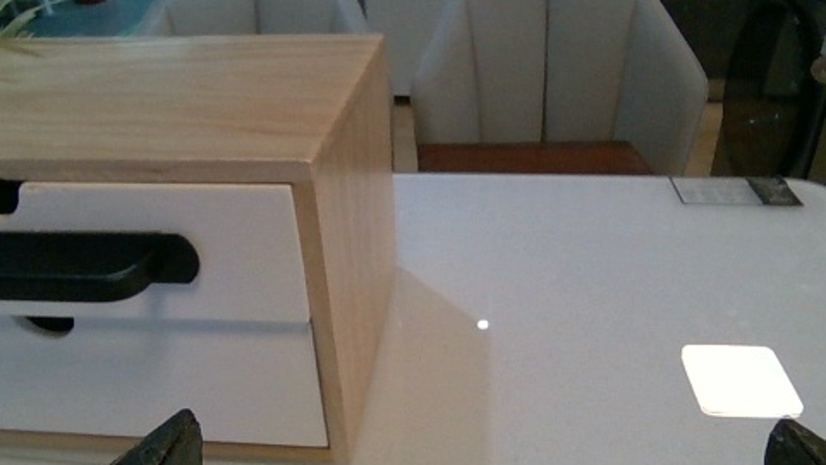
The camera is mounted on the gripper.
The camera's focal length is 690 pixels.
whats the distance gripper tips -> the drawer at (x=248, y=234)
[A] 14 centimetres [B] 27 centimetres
[B] 27 centimetres
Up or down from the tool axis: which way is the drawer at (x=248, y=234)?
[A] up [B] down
[B] down
